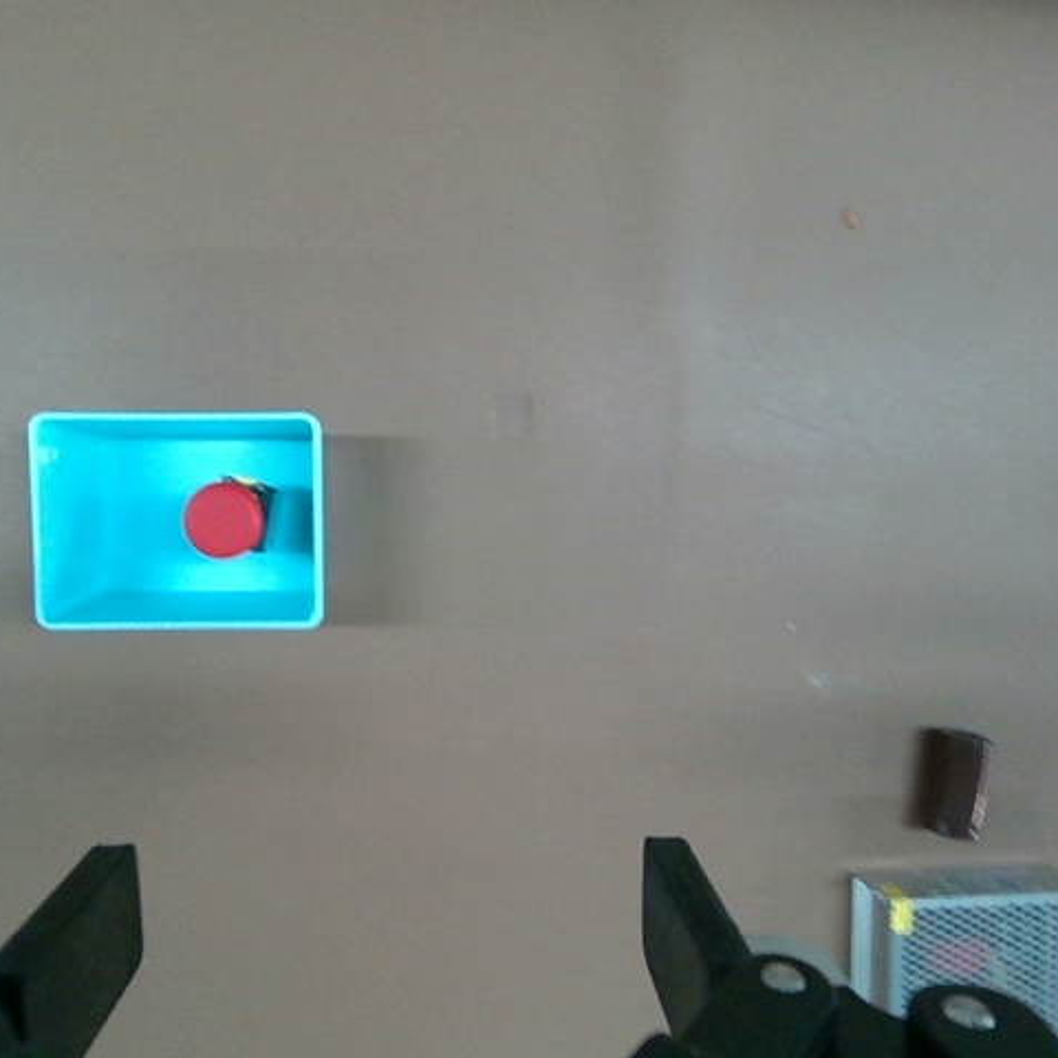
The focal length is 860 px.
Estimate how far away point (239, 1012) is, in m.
0.519
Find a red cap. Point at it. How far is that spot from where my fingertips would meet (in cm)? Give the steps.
Where the fingertips would meet: at (396, 861), depth ≈ 16.4 cm
Red cap: at (225, 519), depth ≈ 41.8 cm
Ahead = object depth - fingertip depth = 41.8 - 16.4 = 25.4 cm
Right of the fingertips ≈ -9.9 cm
Down from the fingertips ≈ -7.2 cm
Straight-line distance = √(ahead² + right² + down²) = √(25.4² + (-9.9)² + (-7.2)²) = 28.2 cm
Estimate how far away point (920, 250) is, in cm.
50.0
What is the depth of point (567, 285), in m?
0.494
